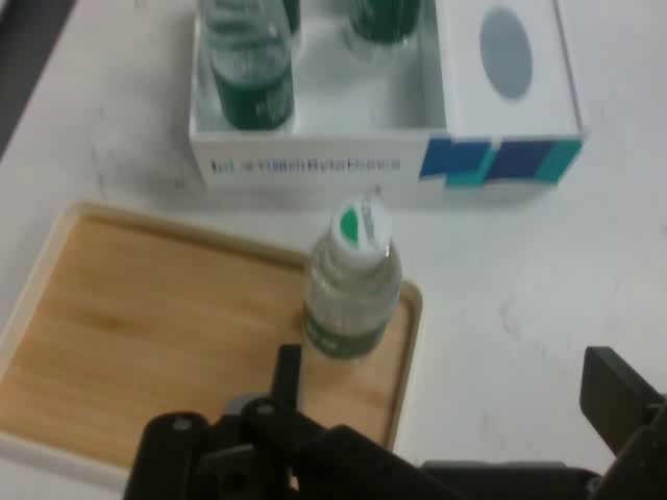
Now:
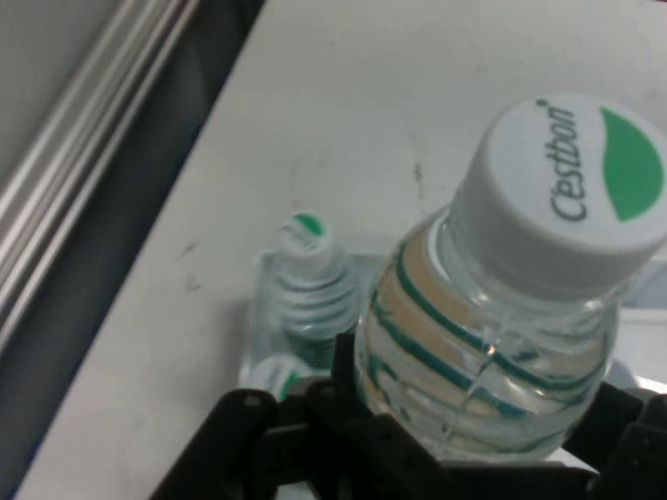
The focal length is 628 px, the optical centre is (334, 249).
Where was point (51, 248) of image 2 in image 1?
out of view
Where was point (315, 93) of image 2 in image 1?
out of view
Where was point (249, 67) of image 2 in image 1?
out of view
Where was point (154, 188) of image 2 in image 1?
out of view
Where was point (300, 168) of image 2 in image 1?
out of view
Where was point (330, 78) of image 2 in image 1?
out of view
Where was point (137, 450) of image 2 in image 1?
[86, 128]
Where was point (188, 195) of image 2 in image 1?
out of view
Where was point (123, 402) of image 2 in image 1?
[68, 94]
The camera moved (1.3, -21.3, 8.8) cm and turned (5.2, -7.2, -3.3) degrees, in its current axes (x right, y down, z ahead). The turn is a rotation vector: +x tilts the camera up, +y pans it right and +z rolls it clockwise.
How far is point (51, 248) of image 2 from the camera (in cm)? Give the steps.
Match in image 1: out of view, so can't triangulate
Depth ≈ 56.1 cm
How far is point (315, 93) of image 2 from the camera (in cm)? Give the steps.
Match in image 1: out of view, so can't triangulate
Depth ≈ 63.5 cm
